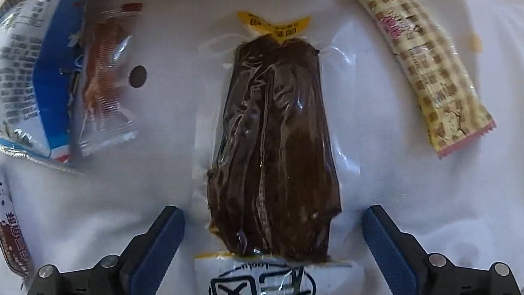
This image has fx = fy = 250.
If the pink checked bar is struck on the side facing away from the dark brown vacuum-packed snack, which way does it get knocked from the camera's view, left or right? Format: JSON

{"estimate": "left"}

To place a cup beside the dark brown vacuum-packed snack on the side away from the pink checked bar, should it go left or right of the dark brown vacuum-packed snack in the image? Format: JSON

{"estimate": "left"}

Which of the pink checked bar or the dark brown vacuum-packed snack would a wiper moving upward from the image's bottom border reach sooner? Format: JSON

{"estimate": "the dark brown vacuum-packed snack"}

